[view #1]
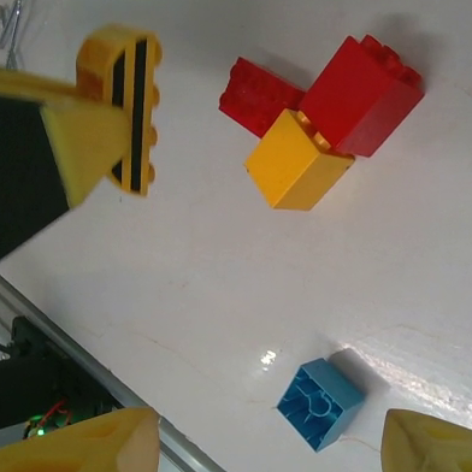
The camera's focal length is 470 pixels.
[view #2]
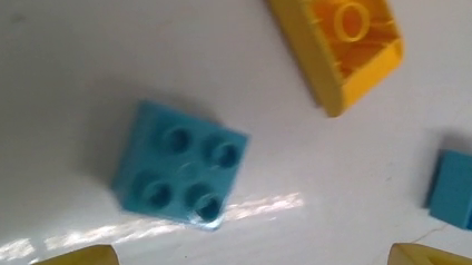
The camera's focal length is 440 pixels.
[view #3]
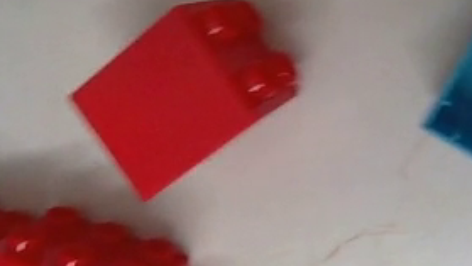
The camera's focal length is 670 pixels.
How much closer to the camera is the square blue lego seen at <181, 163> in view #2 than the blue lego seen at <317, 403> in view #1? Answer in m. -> 0.121 m
